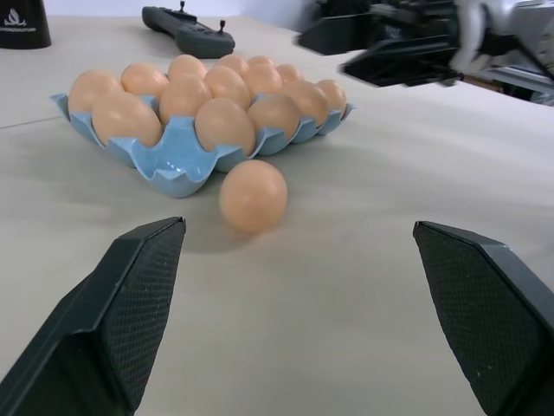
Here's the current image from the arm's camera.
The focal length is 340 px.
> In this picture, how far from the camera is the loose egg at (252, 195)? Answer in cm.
18.7 centimeters
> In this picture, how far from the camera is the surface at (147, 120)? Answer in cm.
22.1 centimeters
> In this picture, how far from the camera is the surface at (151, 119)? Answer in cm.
22.3 centimeters
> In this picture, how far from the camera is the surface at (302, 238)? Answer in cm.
21.1 centimeters
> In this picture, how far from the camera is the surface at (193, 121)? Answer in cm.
23.3 centimeters
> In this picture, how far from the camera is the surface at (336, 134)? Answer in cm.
35.4 centimeters
